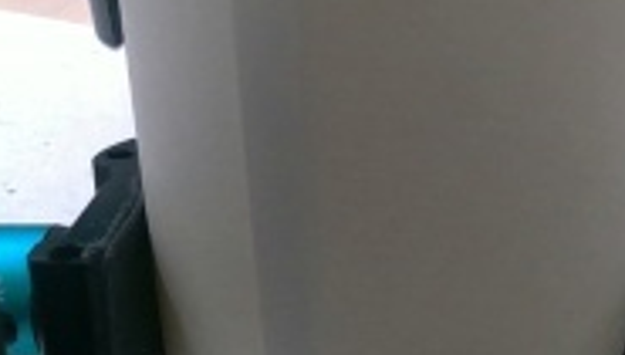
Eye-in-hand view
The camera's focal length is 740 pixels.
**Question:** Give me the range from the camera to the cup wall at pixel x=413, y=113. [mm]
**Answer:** 58 millimeters

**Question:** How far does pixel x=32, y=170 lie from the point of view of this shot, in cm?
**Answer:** 30 centimeters

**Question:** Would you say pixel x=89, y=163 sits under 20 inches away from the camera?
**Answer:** Yes

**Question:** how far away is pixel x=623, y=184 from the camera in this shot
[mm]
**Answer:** 67 millimeters

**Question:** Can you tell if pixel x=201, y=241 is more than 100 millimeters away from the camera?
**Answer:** No

